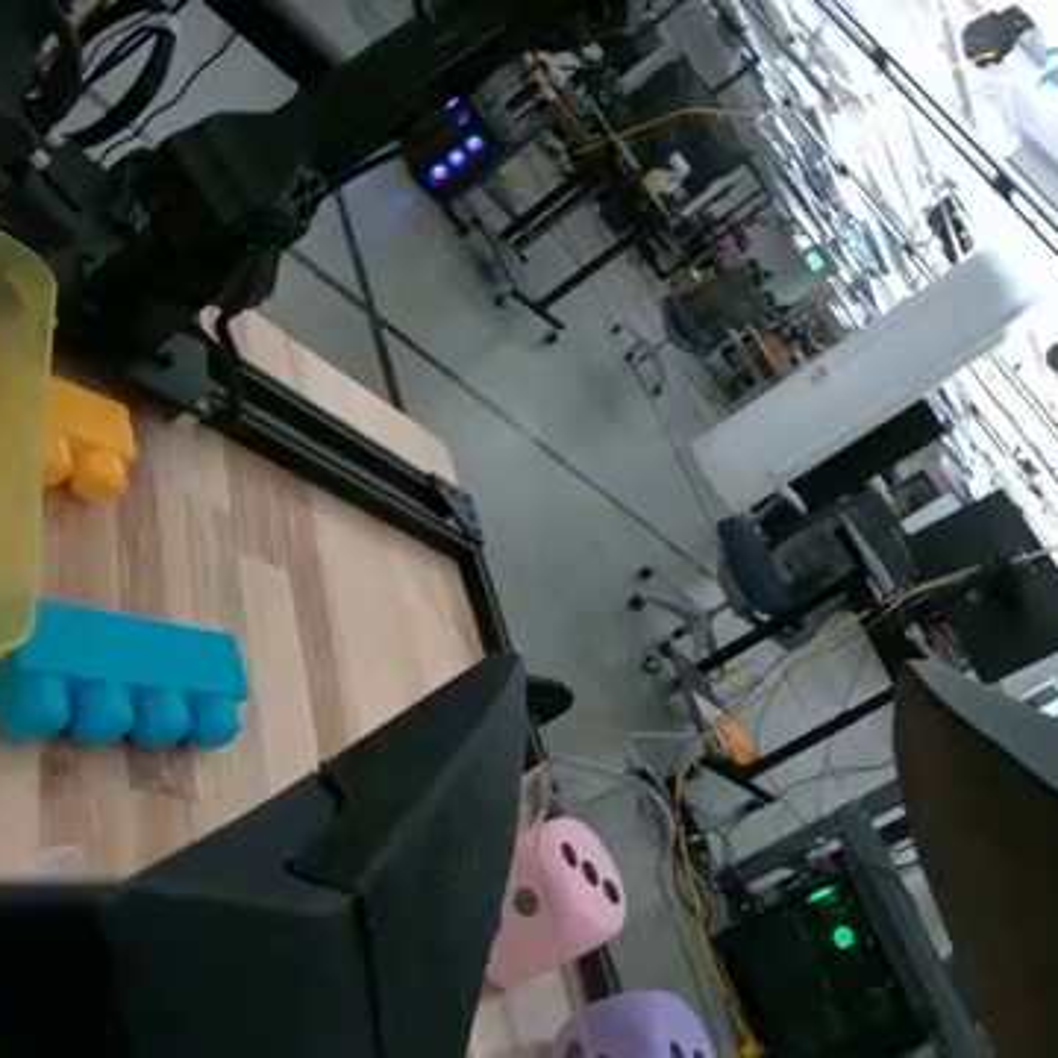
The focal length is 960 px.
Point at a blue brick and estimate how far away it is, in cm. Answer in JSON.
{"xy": [116, 677], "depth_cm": 43.8}
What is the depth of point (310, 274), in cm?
330.6
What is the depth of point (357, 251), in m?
3.77
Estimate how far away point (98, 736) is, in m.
0.43
